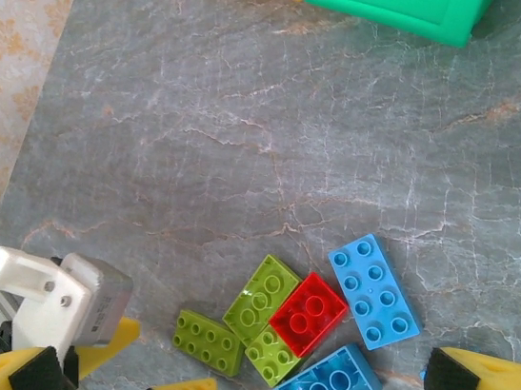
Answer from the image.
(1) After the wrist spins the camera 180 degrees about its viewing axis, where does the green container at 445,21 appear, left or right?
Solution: left
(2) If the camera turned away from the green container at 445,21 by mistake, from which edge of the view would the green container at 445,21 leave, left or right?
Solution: right
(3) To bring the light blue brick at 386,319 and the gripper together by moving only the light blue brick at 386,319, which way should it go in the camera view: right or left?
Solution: left
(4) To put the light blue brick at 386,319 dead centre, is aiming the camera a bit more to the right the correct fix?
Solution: yes
